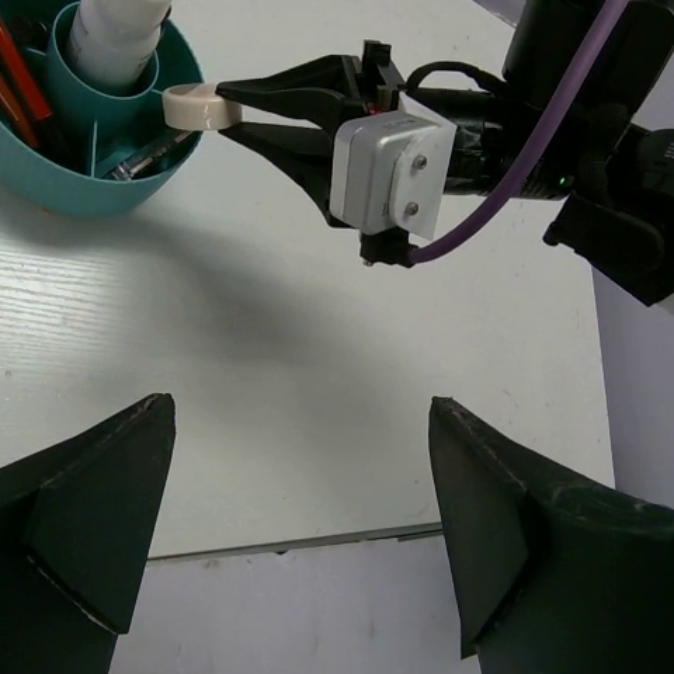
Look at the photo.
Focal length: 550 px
What is the distance that the fingertips are from the white bottle at [114, 34]?
=> About 0.261 metres
Euclidean distance, fingertips → the holder at [108, 127]?
=> About 0.290 metres
